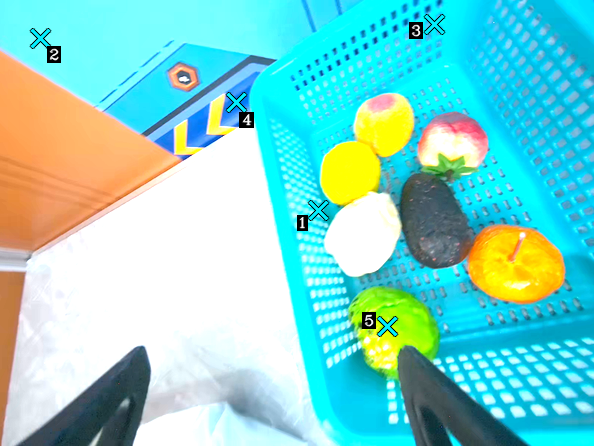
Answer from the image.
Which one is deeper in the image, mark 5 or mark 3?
mark 3
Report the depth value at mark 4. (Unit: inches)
16.3
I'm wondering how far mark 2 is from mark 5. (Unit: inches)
18.4
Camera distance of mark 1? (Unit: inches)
12.3
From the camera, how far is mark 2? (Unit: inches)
10.1
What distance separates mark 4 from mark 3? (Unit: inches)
11.2
